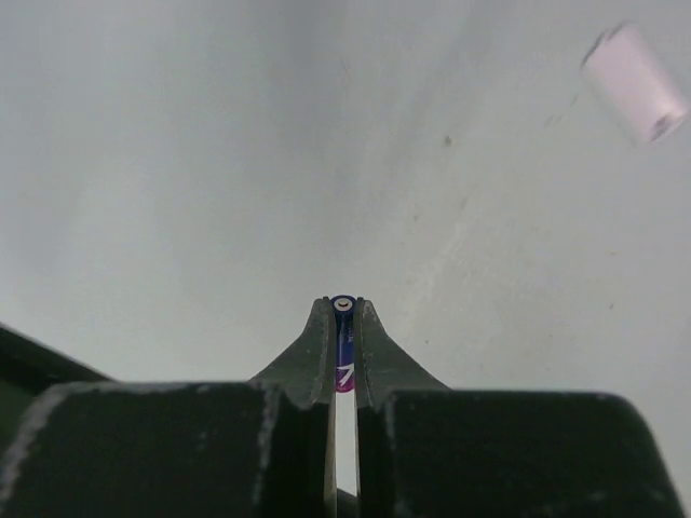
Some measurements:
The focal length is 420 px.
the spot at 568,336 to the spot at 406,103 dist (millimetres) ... 178
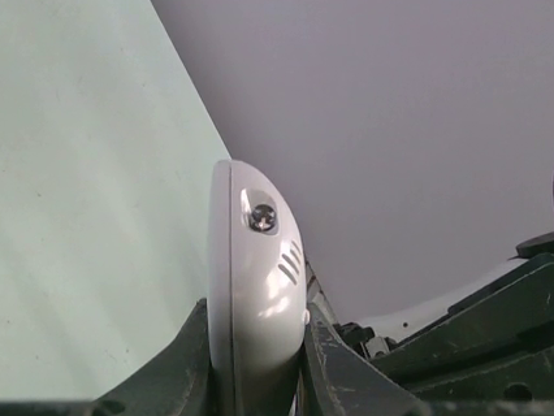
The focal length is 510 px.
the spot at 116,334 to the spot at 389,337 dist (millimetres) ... 264
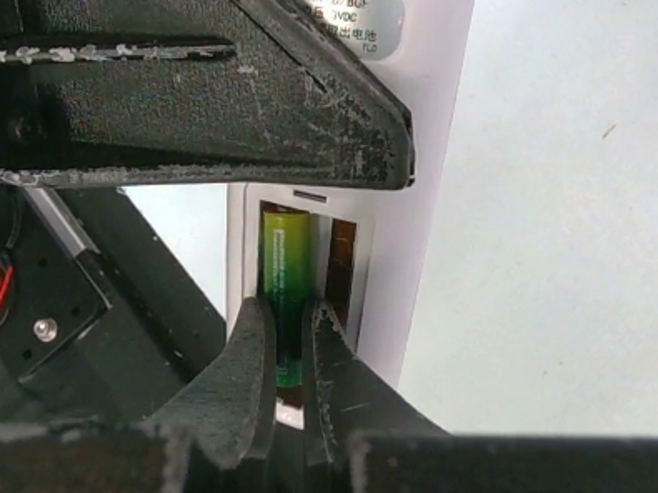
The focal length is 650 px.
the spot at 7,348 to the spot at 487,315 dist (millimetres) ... 290
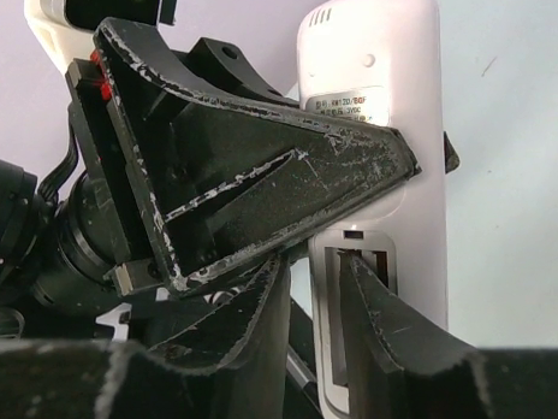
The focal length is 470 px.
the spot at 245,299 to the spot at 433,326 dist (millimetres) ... 41
